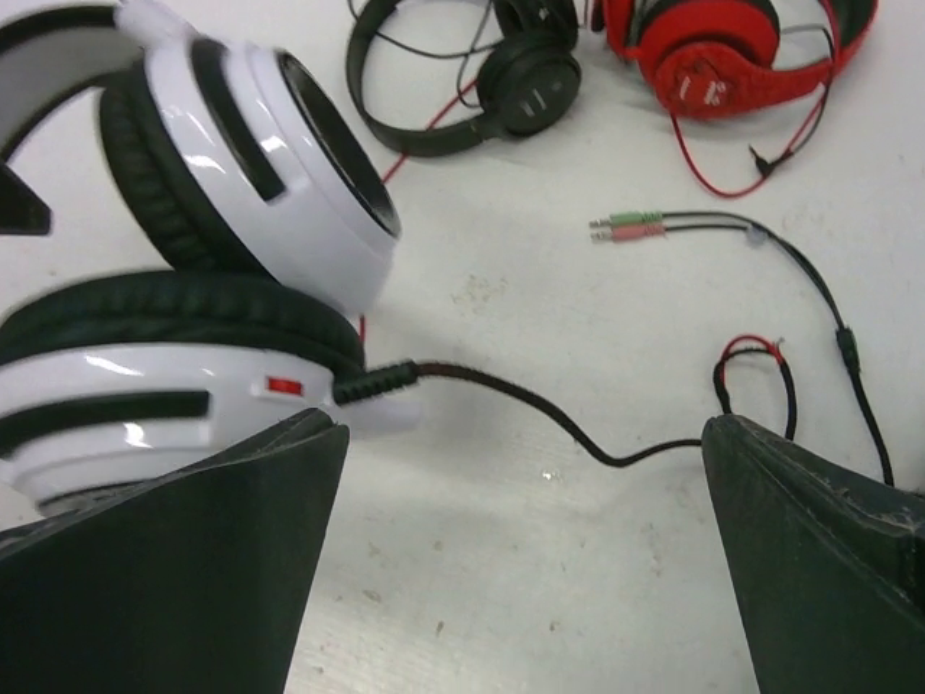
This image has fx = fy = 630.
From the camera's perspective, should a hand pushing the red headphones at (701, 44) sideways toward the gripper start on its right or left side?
right
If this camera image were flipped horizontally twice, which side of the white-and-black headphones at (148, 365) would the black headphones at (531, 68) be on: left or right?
right
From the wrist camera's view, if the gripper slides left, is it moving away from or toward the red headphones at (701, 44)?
away from
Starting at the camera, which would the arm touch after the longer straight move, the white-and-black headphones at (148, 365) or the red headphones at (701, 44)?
the red headphones
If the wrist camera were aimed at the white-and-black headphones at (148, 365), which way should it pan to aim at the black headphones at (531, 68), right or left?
right
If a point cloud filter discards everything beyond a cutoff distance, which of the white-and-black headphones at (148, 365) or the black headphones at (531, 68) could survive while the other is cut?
the white-and-black headphones
